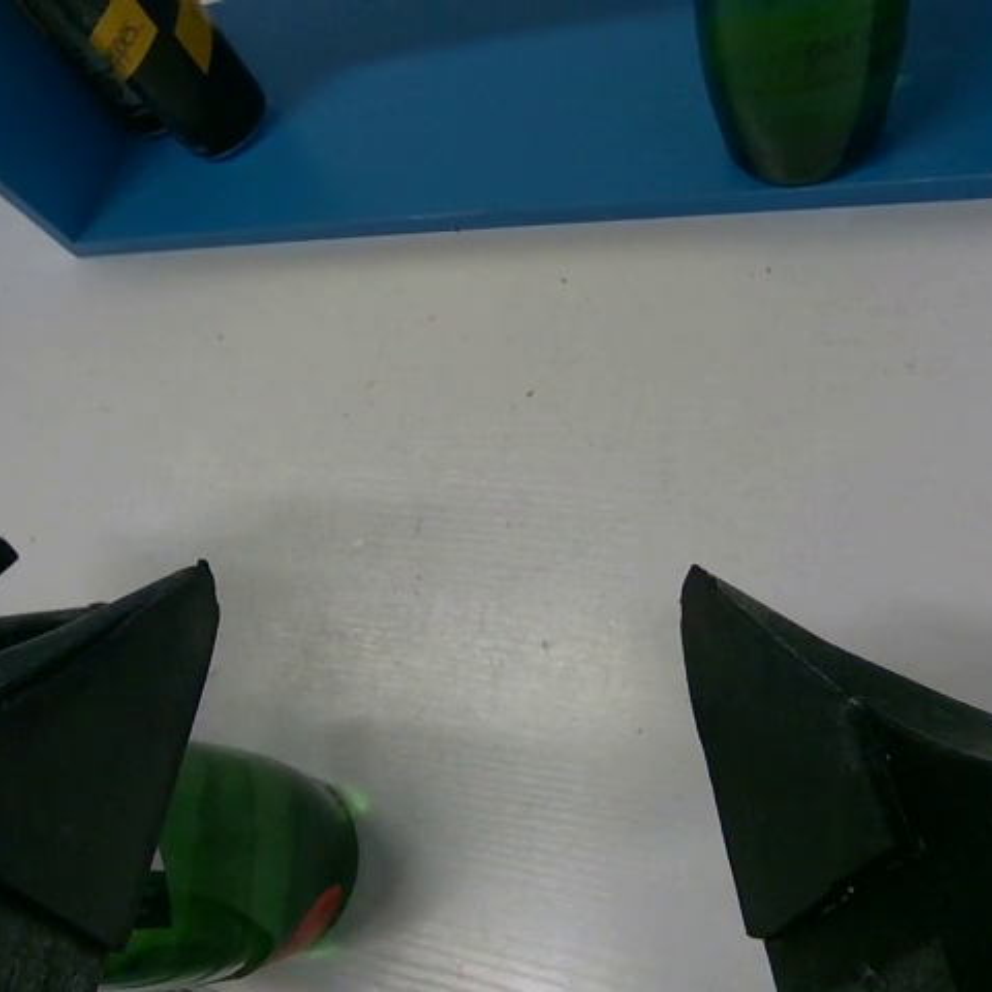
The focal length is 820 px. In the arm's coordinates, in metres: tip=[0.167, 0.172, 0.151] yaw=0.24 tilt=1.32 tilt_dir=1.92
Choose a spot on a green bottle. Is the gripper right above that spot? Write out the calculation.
Green bottle: at (798, 71)
Where the gripper would land: (632, 715)
Gap right in the image ≈ 0.086 m
Gap up in the image ≈ 0.196 m
Image right, in the arm's axes = (cos(yaw), sin(yaw)) = (cos(0.24), sin(0.24)) = (0.971, 0.238)
Image up, in the arm's axes = (-sin(yaw), cos(yaw)) = (-0.238, 0.971)
Move = gap right × image right + gap up × image up = 0.086 × (0.971, 0.238) + 0.196 × (-0.238, 0.971) = (0.037, 0.211) m
New position = tip + move = (0.167, 0.172) + (0.037, 0.211) = (0.204, 0.383) m
Length of the move = √(0.037² + 0.211²) = 0.214 m
Lined up (within 0.02 m)? 0.214 ≥ 0.02, so no
